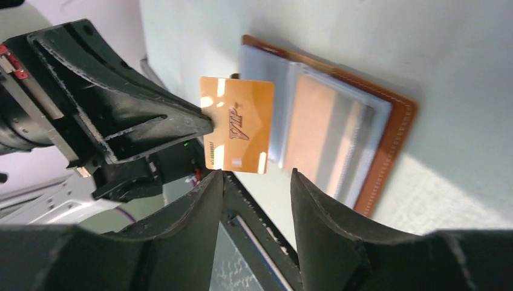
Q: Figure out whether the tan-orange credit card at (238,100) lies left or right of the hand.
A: left
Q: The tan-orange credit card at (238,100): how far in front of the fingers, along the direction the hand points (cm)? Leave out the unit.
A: 6.7
